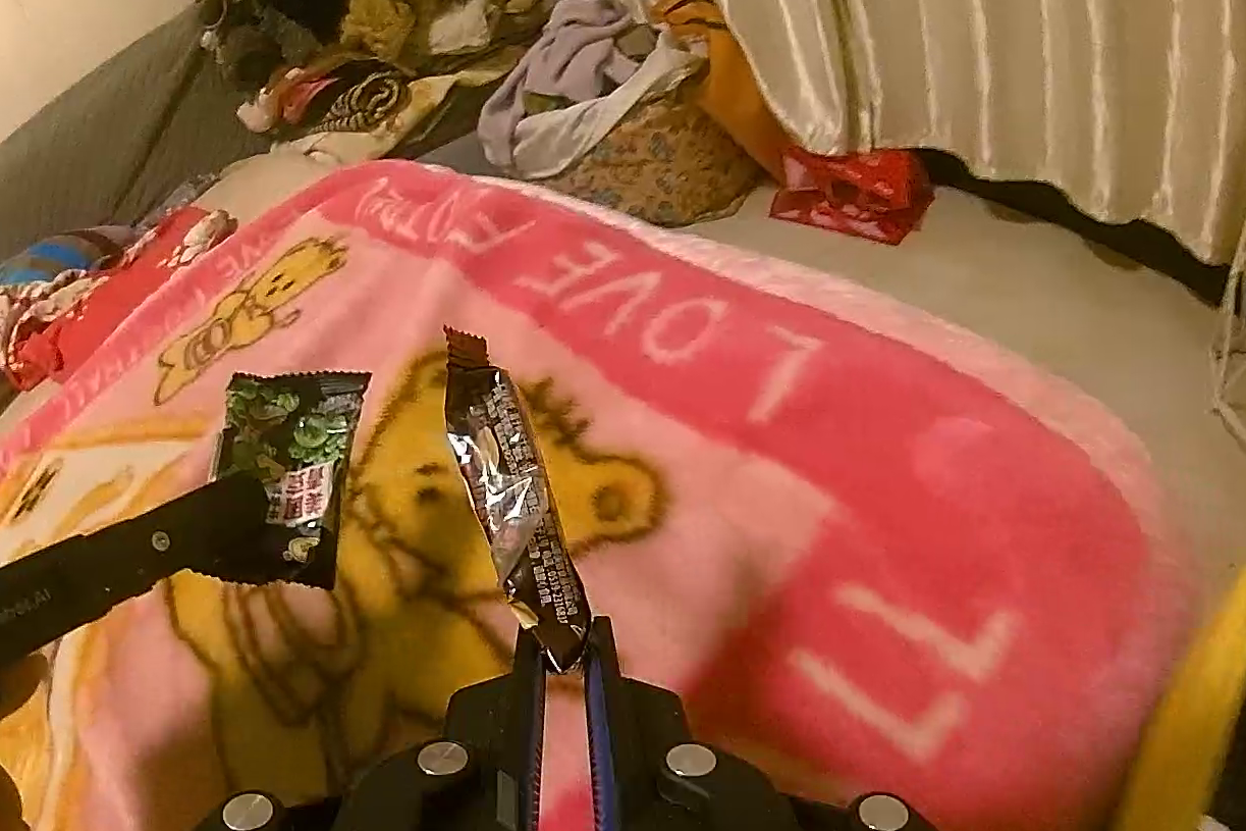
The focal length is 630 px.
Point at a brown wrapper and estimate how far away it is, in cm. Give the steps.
Location: (486, 422)
Endpoints: (475, 511), (548, 484)
Size in pixels = sqrt((548 - 475)**2 + (511 - 484)**2) = 78 px
Physical size ~ 1.5 cm
Depth = focal length * physical size / size in pixels = 630 * 1.5 / 78 = 12.1 cm
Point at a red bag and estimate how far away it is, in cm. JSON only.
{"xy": [876, 196], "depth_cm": 108.6}
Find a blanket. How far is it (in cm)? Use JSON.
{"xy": [894, 560], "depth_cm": 16.9}
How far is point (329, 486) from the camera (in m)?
0.18
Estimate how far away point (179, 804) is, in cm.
17.5
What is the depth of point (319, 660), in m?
0.21
